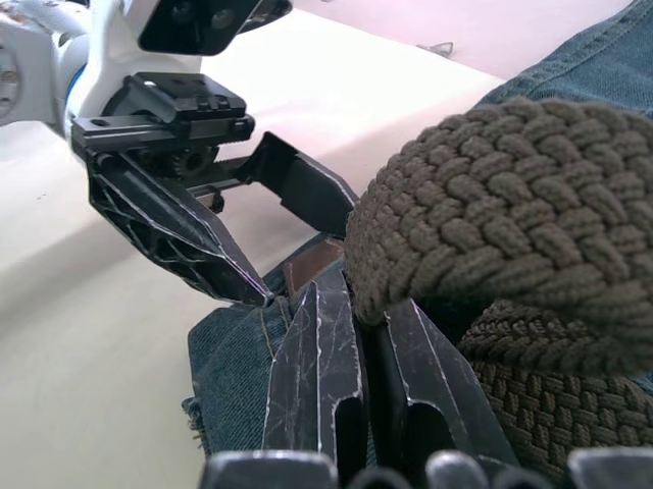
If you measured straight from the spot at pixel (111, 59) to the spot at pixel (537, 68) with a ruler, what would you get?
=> 22.4 cm
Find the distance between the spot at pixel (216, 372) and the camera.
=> 14.9 cm
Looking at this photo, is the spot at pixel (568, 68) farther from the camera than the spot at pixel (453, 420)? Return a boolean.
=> true
